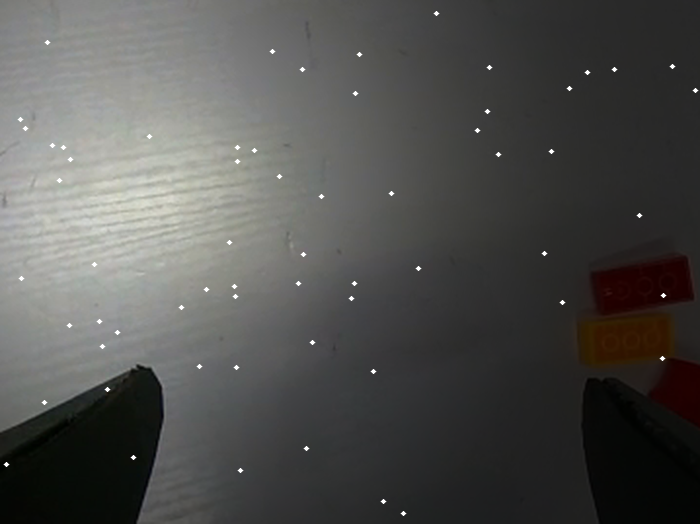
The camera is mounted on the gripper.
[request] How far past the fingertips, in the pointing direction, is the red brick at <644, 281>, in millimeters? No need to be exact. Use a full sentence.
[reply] For the fingertips to be even with the red brick at <644, 281>, the arm must advance 96 mm.
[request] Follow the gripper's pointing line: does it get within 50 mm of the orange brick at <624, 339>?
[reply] no
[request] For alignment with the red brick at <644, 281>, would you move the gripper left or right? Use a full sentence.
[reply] Relative to my fingers, the red brick at <644, 281> is on my right.
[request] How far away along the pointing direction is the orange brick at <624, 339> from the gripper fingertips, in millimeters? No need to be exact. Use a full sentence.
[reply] Looking down the gripper's axis, the fingertips are behind the orange brick at <624, 339> by 81 mm.
